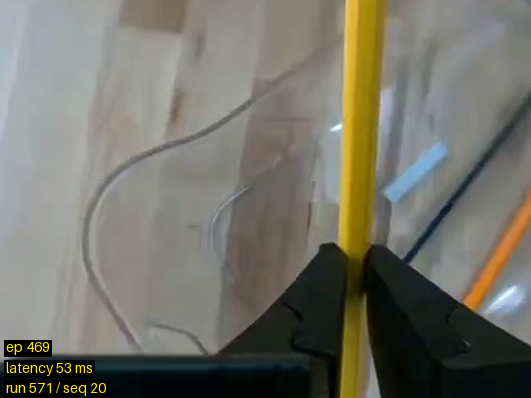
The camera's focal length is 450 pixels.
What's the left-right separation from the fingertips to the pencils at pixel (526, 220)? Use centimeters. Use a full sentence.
The lateral shift required before the jaws line up with the pencils at pixel (526, 220) is 10.6 cm right.

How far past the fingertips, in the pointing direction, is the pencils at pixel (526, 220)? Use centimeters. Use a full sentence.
The remaining forward travel before the fingers are even with the pencils at pixel (526, 220) is 13.8 cm.

